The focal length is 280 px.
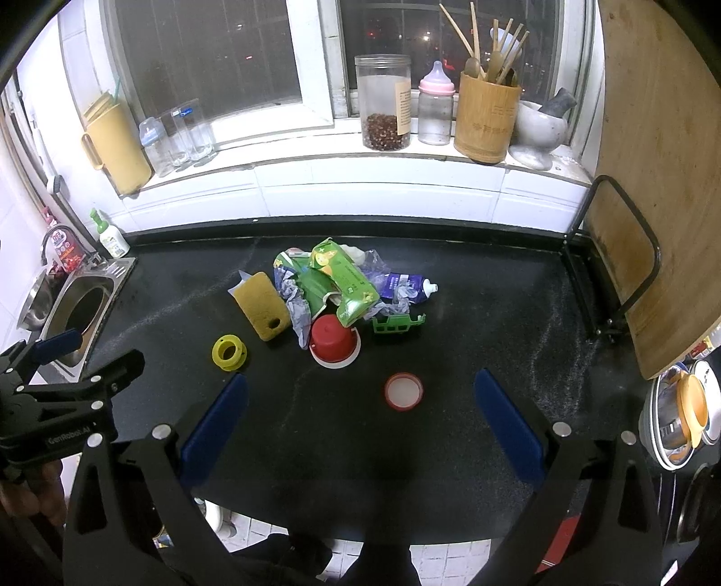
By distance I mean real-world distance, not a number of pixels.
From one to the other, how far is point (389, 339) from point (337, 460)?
0.622 ft

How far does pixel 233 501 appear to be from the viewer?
0.27 metres

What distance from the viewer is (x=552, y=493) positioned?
4.2 centimetres

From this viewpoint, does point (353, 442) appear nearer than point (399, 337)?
Yes

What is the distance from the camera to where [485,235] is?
1.617 feet

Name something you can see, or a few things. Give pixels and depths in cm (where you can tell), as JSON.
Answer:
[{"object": "red lid", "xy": [403, 391], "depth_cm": 35.4}, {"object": "yellow sponge", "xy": [265, 307], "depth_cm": 40.8}, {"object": "yellow ring", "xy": [230, 353]}, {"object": "squeezed tube", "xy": [407, 282]}, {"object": "wooden board", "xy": [654, 180]}, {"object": "bamboo utensil holder", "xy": [487, 117], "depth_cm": 31.5}]

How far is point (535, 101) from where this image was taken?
0.35m

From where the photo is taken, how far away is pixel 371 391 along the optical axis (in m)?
0.36

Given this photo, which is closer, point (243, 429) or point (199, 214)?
point (243, 429)

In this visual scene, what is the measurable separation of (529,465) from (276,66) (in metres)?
0.59

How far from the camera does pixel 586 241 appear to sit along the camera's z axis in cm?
43.3

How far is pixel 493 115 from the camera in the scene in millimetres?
308

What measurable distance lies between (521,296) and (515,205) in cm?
17.0

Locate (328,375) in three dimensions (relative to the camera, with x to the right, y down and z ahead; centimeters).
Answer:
(-4.9, 11.3, 38.1)

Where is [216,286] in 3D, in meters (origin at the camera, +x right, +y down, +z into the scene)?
(-0.287, -0.018, 0.492)

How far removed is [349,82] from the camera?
1.294ft

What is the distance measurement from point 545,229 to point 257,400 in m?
0.61

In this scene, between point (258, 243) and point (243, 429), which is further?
point (258, 243)
